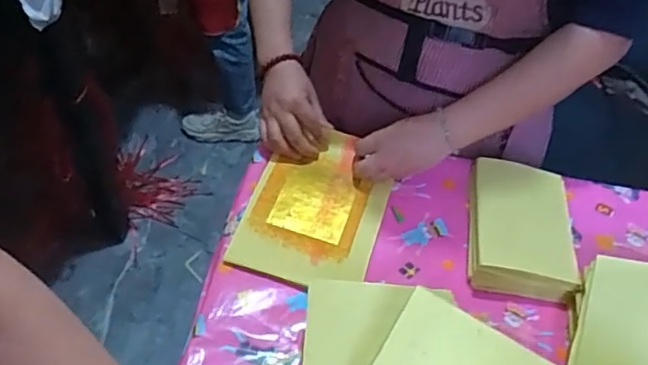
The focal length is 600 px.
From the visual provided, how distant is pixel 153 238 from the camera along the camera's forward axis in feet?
5.183

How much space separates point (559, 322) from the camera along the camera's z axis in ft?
2.233

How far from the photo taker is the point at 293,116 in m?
0.754

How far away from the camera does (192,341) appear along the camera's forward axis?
63.1cm

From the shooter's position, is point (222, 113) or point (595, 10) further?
point (222, 113)

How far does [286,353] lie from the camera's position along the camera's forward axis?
62.3cm

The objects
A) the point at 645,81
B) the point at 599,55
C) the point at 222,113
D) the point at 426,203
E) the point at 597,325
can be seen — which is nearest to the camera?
the point at 597,325

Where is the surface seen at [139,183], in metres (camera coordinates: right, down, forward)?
(-0.510, 0.003, 1.651)

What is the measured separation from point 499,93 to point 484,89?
0.80 inches

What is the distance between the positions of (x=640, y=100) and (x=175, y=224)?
1195 mm

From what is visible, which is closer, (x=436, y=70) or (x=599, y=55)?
(x=599, y=55)

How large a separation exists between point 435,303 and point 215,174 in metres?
1.324

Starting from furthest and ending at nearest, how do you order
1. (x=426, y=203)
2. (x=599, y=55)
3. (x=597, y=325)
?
(x=426, y=203)
(x=599, y=55)
(x=597, y=325)

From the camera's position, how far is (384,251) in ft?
2.343

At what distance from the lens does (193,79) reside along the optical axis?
6.787ft

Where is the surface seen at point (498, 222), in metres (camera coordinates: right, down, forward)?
(0.215, 0.049, 0.734)

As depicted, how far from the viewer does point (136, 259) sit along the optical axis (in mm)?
1530

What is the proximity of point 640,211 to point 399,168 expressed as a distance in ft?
1.061

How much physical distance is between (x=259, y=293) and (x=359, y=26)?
0.400 meters

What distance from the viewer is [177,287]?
1.473 m

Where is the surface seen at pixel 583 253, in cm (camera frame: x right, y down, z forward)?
(32.8, 8.9, 75.4)

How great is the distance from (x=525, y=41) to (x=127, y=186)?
4.025 ft

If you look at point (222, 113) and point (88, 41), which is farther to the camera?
point (88, 41)
